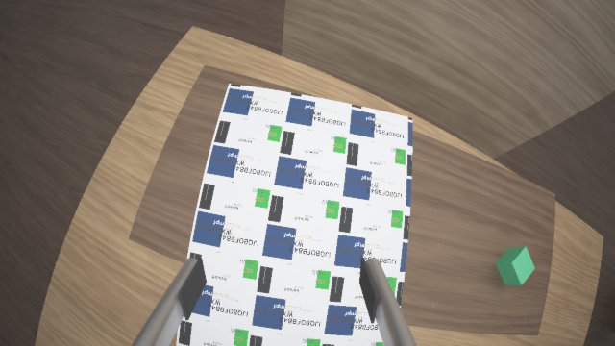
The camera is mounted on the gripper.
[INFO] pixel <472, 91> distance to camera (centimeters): 63.3
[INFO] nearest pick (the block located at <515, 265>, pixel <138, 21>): block located at <515, 265>
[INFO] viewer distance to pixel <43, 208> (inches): 36.3
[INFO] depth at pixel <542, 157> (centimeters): 131.0
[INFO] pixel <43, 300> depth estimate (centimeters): 80.9
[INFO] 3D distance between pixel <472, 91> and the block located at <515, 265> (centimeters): 53.2
